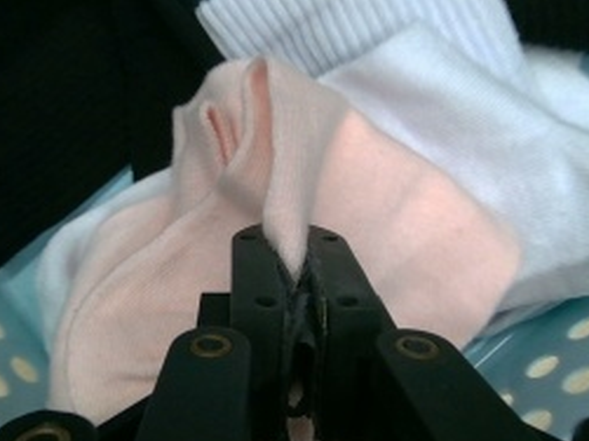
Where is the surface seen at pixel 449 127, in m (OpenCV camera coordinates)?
(0.038, -0.023, 0.131)

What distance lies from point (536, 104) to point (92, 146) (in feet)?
0.402

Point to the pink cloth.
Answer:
(214, 252)

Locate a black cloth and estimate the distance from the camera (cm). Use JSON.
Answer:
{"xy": [12, 113], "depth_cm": 15.1}

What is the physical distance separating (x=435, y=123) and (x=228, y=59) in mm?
60

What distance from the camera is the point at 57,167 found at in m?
0.151

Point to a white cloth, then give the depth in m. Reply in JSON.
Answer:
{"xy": [498, 158], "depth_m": 0.132}

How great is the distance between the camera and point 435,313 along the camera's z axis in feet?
0.398

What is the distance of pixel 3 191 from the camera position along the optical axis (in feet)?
0.486

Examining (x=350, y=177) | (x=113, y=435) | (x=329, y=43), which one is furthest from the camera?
(x=329, y=43)

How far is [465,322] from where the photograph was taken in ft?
0.395

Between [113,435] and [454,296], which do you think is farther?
[454,296]

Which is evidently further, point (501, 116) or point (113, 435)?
point (501, 116)

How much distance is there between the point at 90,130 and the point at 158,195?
3.4cm

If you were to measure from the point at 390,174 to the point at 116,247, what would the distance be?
0.072m

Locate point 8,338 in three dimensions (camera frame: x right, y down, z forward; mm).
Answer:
(-80, 33, 133)

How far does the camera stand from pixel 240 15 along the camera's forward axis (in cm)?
14.5

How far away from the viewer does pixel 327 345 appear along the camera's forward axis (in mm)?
80

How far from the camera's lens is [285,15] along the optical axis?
143 millimetres

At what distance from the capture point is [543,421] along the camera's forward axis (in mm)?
121
